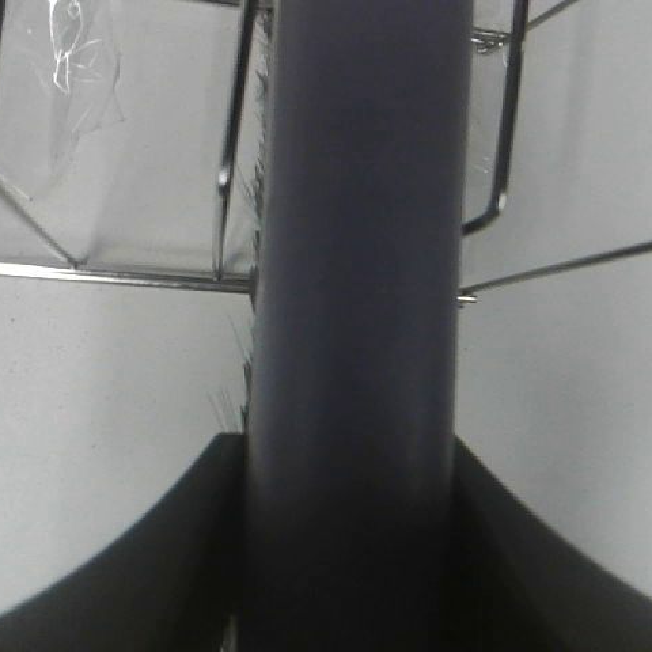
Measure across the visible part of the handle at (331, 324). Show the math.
Physical size ≈ 3.0 cm
Edges: (256, 321), (456, 330)
Apparent size = √((456 - 256)² + (330 - 321)²) = 200 px
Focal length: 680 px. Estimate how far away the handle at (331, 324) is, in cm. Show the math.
Distance from the camera = focal length · physical size / apparent size = 680 · 3.0 / 200 = 10.2 cm
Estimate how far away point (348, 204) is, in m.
0.099
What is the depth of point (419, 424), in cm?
9.7
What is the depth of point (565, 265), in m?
0.223
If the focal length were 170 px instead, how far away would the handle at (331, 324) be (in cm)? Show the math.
Distance from the camera = focal length · physical size / apparent size = 170 · 3.0 / 200 = 2.5 cm
